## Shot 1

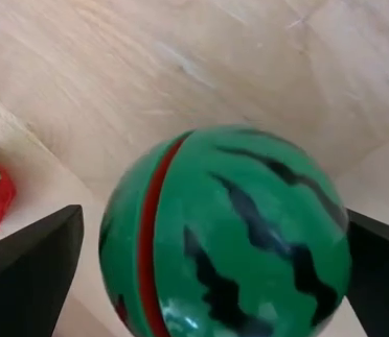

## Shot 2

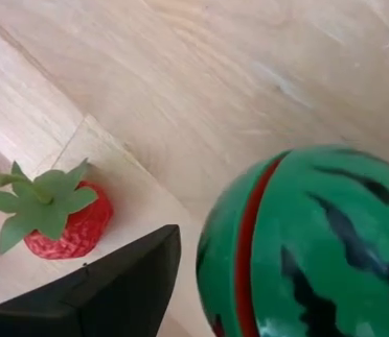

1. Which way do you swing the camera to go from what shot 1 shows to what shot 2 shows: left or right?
left
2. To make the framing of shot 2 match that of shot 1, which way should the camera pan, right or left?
right
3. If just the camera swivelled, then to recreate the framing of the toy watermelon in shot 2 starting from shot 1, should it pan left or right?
left
